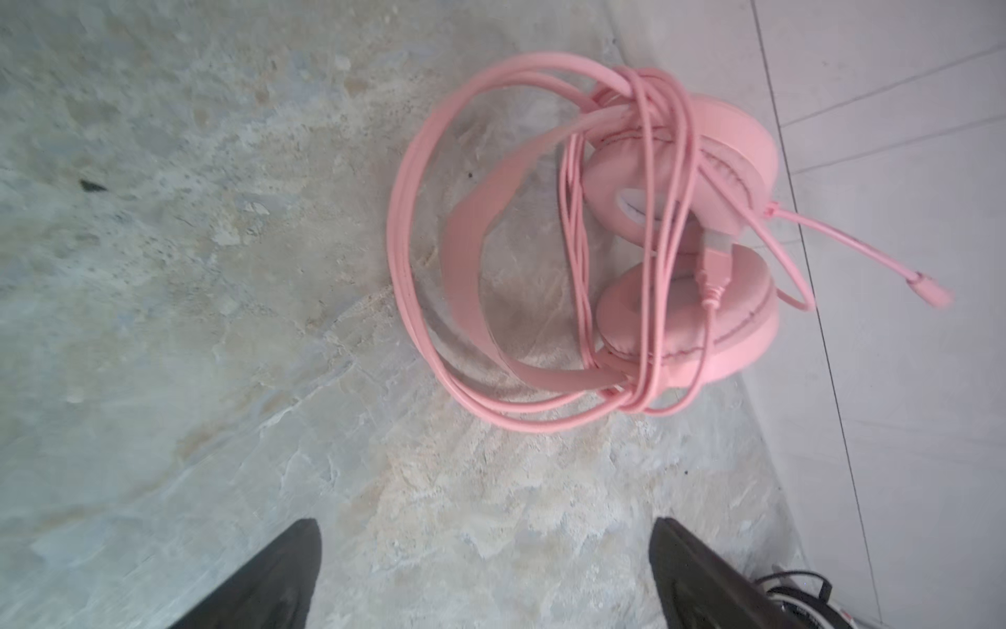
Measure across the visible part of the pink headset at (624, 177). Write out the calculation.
Actual span ≈ 16.5 cm
Endpoints: (577, 56), (706, 382)
Span in pixels = √((706 − 577)² + (382 − 56)²) = 351 px
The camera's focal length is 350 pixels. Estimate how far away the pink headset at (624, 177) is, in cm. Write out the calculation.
Distance from the camera = focal length × actual span / span in pixels = 350 × 16.5 / 351 = 16.5 cm
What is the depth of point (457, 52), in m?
0.19
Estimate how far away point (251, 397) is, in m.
0.14
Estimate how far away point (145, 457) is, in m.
0.13
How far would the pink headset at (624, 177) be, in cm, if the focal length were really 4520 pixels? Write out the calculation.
Distance from the camera = focal length × actual span / span in pixels = 4520 × 16.5 / 351 = 212.5 cm
